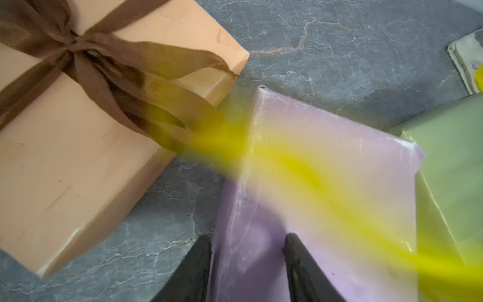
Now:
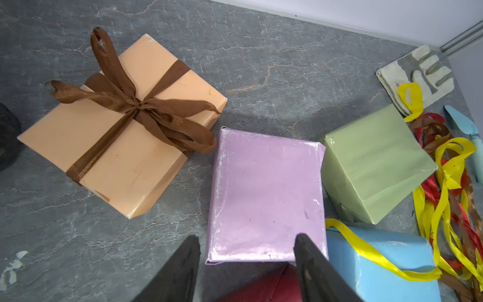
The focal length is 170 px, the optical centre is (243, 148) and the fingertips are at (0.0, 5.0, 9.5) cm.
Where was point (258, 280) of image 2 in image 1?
out of view
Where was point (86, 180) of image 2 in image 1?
out of view
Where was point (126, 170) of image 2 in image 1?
[42, 175]
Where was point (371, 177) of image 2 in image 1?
[468, 205]
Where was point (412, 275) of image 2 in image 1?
out of view
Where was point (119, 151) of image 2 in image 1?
[26, 137]
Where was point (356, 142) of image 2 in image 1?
[448, 145]
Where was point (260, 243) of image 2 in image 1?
out of view
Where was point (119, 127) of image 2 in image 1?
[29, 87]
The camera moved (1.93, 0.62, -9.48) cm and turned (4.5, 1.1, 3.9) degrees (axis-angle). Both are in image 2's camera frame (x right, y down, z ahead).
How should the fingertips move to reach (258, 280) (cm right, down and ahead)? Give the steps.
Match in image 1: out of view, so can't triangulate
Depth ≈ 23.5 cm
Right of the camera ≈ 2.1 cm
Down from the camera ≈ 17.1 cm
From the fingertips = (right, down, depth) - fingertips = (2.1, 17.1, 23.5) - (0.0, 5.0, 9.5) = (2.1, 12.1, 14.0) cm
Between the fingers? no
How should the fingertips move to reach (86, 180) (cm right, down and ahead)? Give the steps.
Match in image 1: out of view, so can't triangulate
Depth ≈ 16.6 cm
Right of the camera ≈ -15.4 cm
Down from the camera ≈ 2.9 cm
From the fingertips = (right, down, depth) - fingertips = (-15.4, 2.9, 16.6) - (0.0, 5.0, 9.5) = (-15.4, -2.1, 7.1) cm
Between the fingers? no
